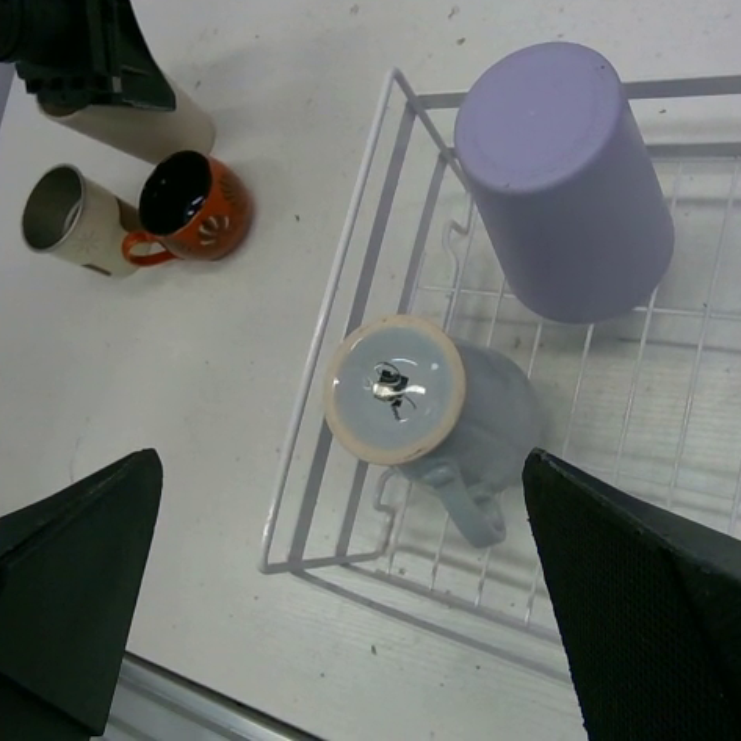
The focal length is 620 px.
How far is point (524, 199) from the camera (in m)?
0.224
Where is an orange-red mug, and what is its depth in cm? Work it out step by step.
Location: (202, 224)
Edge pixels: (139, 199), (244, 237)
Size in the image = √((244 − 139)² + (237 − 199)²) = 112 px
Physical size ≈ 9.0 cm
Depth = focal length × physical size ÷ size in the image = 620 × 9.0 ÷ 112 = 49.8 cm
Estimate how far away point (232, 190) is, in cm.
47.4
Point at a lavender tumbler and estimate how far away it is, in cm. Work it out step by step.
Location: (552, 152)
Edge pixels: (482, 216), (647, 152)
Size in the image = √((647 − 482)² + (216 − 152)²) = 177 px
Physical size ≈ 6.5 cm
Depth = focal length × physical size ÷ size in the image = 620 × 6.5 ÷ 177 = 22.8 cm
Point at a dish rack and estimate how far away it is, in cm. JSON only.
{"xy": [691, 403], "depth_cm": 33.4}
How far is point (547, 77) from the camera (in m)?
0.221
